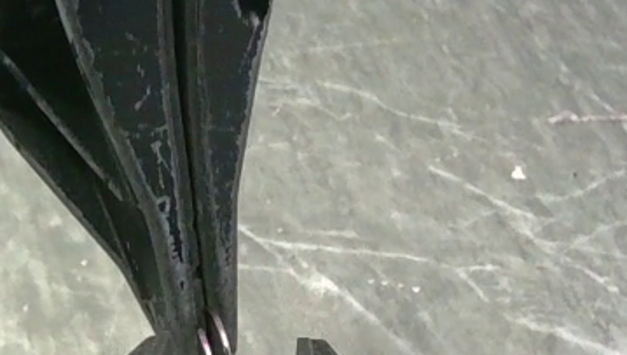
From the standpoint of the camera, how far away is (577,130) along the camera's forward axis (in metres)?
0.61

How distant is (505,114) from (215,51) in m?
0.49

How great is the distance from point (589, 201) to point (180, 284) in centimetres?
47.4

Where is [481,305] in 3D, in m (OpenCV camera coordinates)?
(0.108, 0.083, 0.494)

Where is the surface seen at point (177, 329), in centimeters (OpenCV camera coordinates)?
(-2.9, 3.2, 15.7)

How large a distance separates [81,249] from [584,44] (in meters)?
0.46

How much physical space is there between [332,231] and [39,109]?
34.7 cm

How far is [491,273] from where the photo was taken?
511 millimetres

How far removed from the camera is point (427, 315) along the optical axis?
480 mm

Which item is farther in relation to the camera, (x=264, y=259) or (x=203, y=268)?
(x=264, y=259)

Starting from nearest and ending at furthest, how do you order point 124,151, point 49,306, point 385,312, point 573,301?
point 124,151 → point 49,306 → point 385,312 → point 573,301

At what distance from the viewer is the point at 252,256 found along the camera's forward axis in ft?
1.57

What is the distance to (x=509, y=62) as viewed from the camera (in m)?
0.64

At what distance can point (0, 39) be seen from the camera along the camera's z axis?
0.505ft

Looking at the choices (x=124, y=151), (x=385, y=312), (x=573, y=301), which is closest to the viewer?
(x=124, y=151)

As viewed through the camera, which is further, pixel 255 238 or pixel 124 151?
pixel 255 238

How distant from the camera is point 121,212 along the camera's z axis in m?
0.17

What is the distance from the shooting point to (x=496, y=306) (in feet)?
1.63

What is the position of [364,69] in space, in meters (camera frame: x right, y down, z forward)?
(0.038, -0.081, 0.598)

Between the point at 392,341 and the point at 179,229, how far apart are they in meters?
0.34

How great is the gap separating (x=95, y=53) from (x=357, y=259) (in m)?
0.38

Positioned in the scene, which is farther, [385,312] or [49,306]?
[385,312]

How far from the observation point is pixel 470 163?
0.56 m
